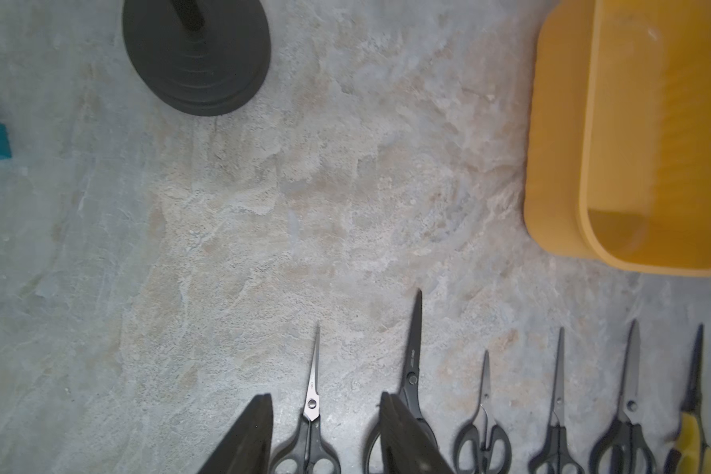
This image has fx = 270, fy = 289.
the metal-bladed scissors located at column 305, row 449 vertical alignment error from the gripper's centerline, hand camera: down 16.3 cm
the metal-bladed scissors located at column 305, row 449 approach depth from fingertips: 6.9 cm
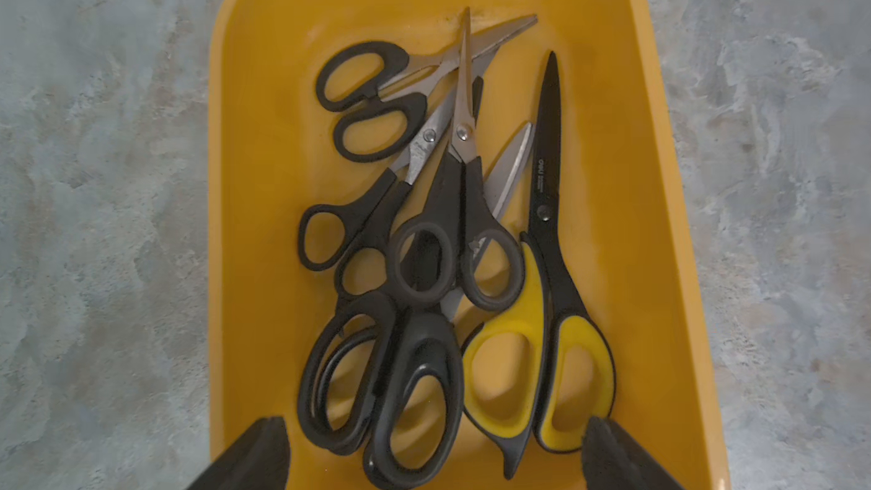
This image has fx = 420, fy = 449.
the small black-handled scissors located at column 405, row 100 vertical alignment error from the gripper's centerline, hand camera: up 3.1 cm
the small black-handled scissors located at column 405, row 100 approach depth from fingertips: 14.1 cm
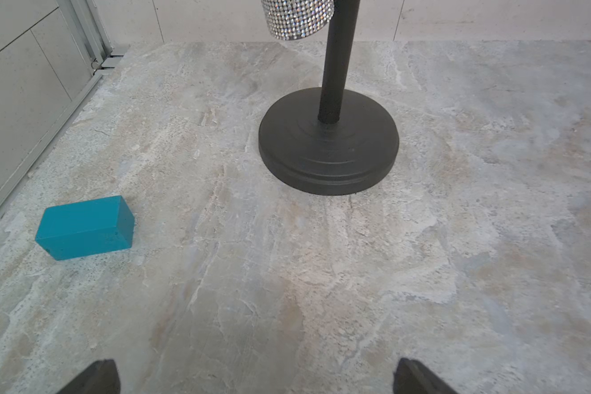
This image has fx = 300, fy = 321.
the teal block approach depth from fingertips: 8.6 cm
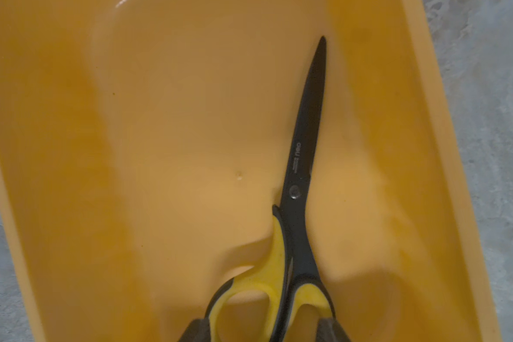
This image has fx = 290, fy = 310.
the yellow-and-black-handled scissors approach depth from fingertips: 5.0 cm
